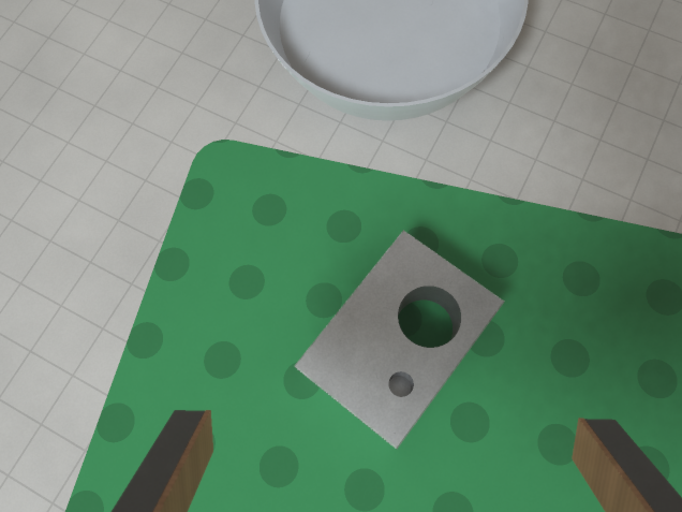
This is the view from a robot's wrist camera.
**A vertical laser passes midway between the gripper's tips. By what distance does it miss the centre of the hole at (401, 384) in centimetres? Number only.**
1.8

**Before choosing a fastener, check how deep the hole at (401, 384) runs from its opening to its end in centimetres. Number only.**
1.4

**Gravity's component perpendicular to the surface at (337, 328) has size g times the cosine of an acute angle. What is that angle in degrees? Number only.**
0

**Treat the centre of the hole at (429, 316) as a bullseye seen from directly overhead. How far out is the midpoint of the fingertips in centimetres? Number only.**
4.4

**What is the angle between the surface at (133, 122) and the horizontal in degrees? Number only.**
0

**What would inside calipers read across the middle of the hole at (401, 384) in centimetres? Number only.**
0.9

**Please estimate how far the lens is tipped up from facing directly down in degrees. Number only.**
19

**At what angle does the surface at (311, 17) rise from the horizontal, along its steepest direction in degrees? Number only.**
0

